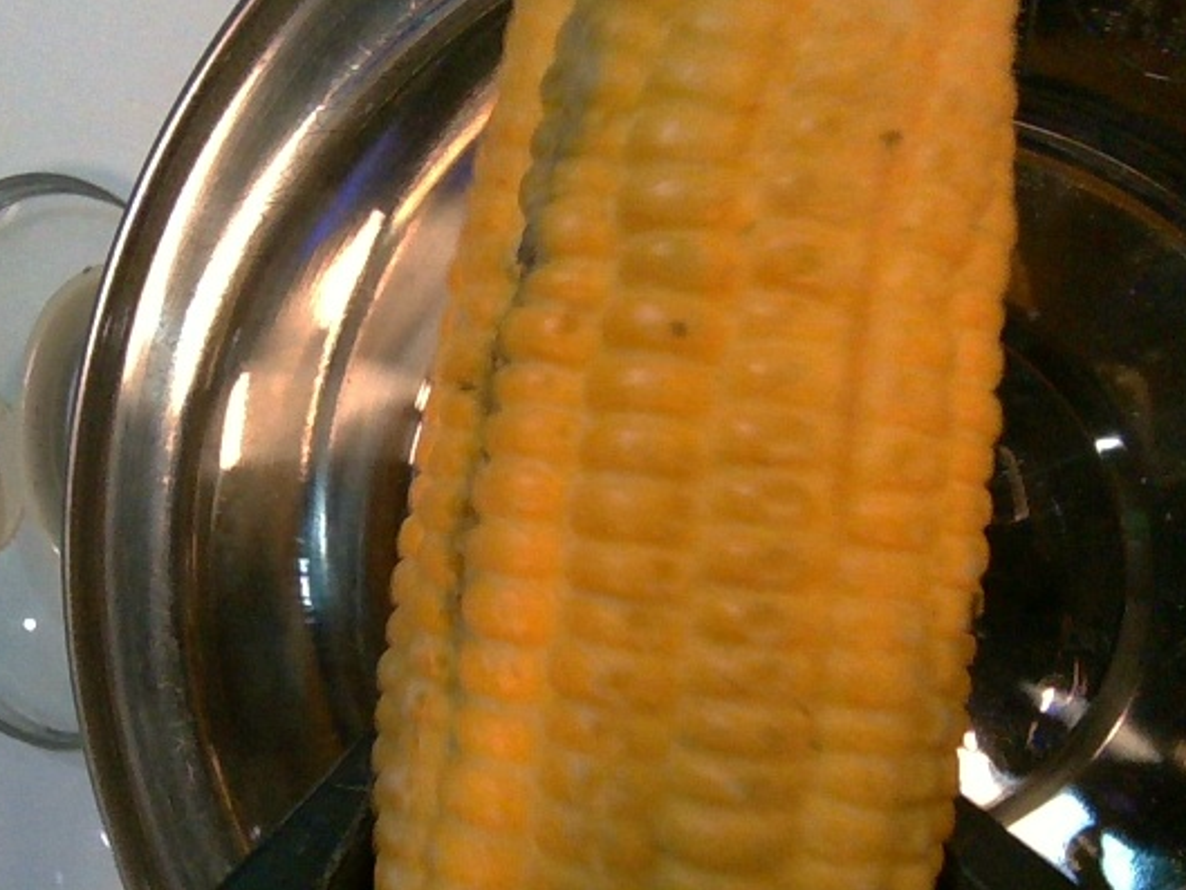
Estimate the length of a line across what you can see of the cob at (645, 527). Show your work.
True size ≈ 4.4 cm
Edge pixels: (410, 503), (986, 563)
Apparent size = √((986 - 410)² + (563 - 503)²) = 579 px
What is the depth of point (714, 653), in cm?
6.1
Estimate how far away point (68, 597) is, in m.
0.165
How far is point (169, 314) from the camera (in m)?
0.159
